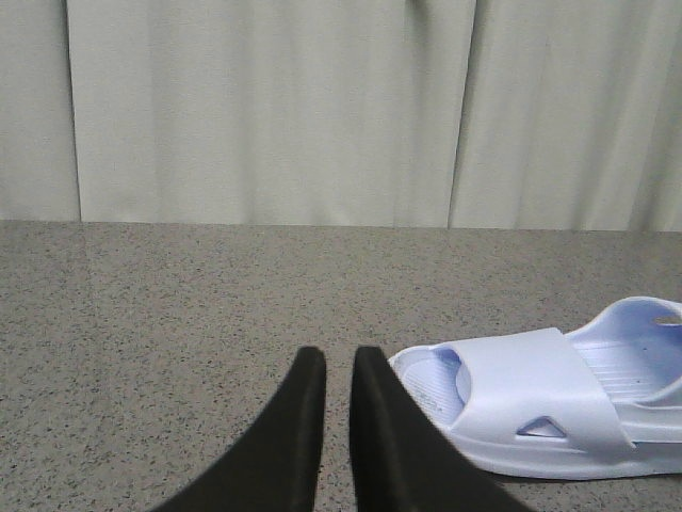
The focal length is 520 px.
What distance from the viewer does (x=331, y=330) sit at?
17.38 inches

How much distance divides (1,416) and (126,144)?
31.8 centimetres

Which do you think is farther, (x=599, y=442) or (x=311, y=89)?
(x=311, y=89)

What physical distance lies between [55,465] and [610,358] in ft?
1.186

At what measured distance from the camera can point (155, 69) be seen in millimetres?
541

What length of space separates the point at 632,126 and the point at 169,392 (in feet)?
2.055

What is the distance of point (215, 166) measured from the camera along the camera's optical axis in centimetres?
59.6

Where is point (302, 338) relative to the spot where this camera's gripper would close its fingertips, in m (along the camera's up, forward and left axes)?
(-0.051, 0.310, 0.032)

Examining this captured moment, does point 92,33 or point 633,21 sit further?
point 633,21

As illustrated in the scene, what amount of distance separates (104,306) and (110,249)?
4.40 inches

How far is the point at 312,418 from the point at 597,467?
0.295m

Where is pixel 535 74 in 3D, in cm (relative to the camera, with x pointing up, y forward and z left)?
(18.9, 62.4, -22.8)

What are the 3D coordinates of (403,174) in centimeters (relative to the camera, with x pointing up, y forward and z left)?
(7.4, 64.0, -7.5)

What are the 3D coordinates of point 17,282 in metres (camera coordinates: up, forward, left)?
(-0.042, 0.468, 0.286)

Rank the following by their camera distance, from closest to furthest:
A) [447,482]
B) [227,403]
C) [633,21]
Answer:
[447,482], [227,403], [633,21]

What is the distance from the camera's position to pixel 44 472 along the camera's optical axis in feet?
0.950

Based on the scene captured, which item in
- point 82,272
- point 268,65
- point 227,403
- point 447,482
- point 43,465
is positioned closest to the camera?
point 447,482

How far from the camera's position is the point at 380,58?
0.582 m

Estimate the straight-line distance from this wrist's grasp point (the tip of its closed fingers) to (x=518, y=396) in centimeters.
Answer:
22.5

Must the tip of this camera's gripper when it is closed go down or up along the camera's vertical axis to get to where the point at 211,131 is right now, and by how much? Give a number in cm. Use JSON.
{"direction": "up", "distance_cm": 14.6}

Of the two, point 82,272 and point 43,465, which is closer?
point 43,465

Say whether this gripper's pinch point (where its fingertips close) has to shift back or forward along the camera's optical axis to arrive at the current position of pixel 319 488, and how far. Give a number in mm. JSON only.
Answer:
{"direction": "forward", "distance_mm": 180}

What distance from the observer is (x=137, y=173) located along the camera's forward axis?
0.580 m

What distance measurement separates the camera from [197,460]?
0.306 metres

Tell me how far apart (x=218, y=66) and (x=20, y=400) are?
0.365 meters

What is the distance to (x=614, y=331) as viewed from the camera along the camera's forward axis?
37.4 cm

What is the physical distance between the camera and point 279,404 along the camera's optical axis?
0.086 meters
